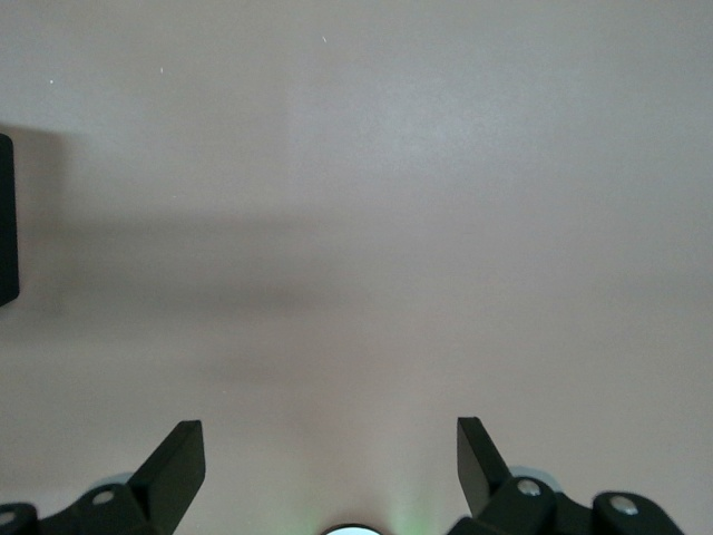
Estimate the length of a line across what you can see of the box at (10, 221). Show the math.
Physical size: about 22.0 cm
Edges: (10, 138), (10, 302)
Size in the image = 302 - 138 = 164 px
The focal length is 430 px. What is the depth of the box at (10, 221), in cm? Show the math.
Distance = focal length * physical size / size in the image = 430 * 22.0 / 164 = 57.7 cm
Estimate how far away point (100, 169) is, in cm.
56.5
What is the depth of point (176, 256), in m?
0.595
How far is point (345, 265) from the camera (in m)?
0.602
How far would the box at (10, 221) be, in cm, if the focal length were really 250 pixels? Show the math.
Distance = focal length * physical size / size in the image = 250 * 22.0 / 164 = 33.5 cm
